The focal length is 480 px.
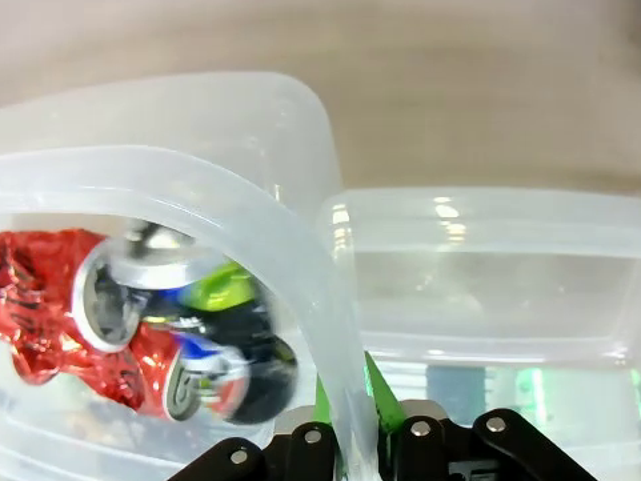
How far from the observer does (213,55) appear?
0.298 m

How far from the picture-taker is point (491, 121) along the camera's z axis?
289mm

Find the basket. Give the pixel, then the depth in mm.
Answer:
(513, 285), 353 mm

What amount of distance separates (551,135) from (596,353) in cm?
21.4

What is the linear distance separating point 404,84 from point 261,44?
0.306 ft

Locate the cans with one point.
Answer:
(115, 300)

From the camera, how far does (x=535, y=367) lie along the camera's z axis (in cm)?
39.5

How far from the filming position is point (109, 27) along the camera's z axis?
295 millimetres

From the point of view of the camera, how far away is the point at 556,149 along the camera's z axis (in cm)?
28.9

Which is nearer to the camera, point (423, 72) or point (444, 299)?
point (423, 72)

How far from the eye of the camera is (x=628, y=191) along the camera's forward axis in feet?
0.957

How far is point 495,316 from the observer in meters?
0.372

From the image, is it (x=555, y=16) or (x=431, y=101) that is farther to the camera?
(x=431, y=101)

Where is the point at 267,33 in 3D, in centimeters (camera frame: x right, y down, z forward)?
(-3.4, -13.0, 28.4)

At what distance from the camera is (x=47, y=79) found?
0.325 meters

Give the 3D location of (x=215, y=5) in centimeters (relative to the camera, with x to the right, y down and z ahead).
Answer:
(-6.8, -14.9, 27.9)

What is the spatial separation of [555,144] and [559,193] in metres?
0.034

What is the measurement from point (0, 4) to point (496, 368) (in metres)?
0.525

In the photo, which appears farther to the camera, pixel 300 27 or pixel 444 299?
pixel 444 299
